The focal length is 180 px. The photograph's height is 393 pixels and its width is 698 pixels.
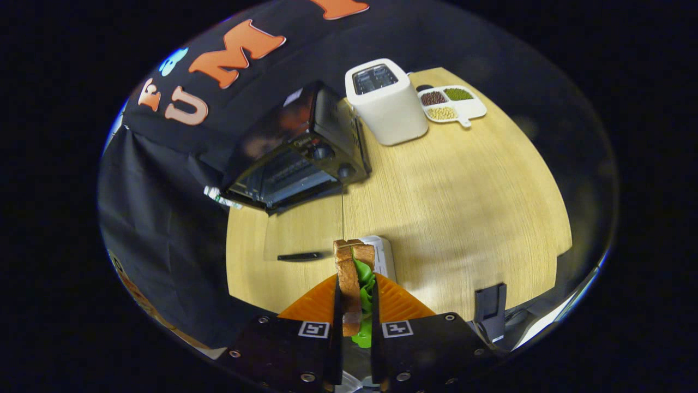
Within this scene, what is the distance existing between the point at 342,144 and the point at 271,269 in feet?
1.384

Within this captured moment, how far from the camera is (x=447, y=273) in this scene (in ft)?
0.840

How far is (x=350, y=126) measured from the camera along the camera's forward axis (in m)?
0.356

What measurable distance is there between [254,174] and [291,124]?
258 mm

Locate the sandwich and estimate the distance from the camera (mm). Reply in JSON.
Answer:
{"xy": [354, 284], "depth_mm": 115}

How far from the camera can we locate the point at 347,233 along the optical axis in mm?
366

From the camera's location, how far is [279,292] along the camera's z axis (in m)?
0.404

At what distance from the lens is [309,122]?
239mm

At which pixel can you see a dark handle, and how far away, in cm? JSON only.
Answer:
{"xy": [299, 256], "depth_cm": 34.6}

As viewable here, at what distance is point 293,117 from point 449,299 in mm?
464

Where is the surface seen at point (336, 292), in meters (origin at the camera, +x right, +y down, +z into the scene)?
(-0.013, 0.071, 0.111)

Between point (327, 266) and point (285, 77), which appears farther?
point (285, 77)

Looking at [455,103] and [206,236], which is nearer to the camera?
[455,103]

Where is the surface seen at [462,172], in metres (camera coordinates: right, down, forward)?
(0.207, -0.069, 0.291)

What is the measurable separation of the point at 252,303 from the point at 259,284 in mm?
113

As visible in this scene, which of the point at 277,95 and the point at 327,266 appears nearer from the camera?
the point at 327,266

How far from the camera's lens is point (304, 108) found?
0.878 feet

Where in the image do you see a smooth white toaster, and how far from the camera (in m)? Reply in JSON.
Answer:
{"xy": [387, 103], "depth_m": 0.248}

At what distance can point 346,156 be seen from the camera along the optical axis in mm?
293

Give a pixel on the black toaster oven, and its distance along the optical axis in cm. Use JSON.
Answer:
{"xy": [297, 153], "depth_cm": 26.5}

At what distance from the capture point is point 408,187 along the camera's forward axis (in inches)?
13.20

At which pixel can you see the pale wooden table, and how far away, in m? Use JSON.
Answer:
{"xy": [463, 207], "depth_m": 0.276}
